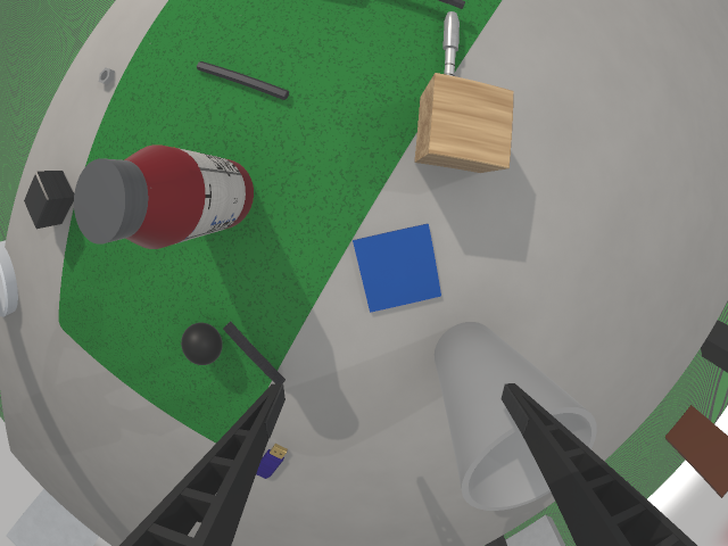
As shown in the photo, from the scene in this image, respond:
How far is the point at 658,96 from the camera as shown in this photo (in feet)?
0.521

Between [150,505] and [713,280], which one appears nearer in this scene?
[713,280]

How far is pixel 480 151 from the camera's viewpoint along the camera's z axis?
0.138 meters

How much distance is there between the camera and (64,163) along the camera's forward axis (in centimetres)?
17.2

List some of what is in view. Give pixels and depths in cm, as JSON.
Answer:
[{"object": "bottle", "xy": [160, 197], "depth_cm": 9.7}, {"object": "plug", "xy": [451, 41], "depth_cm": 15.2}, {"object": "tile", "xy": [397, 267], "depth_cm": 19.4}, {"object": "cup", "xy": [488, 421], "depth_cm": 10.9}, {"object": "ball", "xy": [201, 344], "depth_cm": 18.1}, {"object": "block", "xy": [464, 125], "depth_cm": 13.5}]

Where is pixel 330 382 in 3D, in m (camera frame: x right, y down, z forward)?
(-0.024, 0.080, 0.218)

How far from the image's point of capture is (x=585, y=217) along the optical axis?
0.188 m

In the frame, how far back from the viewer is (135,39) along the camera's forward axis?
15.0 cm

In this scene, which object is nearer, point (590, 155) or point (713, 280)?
point (590, 155)

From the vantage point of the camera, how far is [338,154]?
0.589 ft

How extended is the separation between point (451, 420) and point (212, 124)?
225 mm

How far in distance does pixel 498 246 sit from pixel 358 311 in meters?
0.103

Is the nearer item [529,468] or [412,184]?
[529,468]

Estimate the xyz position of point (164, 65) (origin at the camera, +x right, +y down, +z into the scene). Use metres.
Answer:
(-0.145, -0.151, 0.159)

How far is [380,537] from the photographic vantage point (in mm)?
276

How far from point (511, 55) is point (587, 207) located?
0.401 ft

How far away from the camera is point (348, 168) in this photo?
182 millimetres
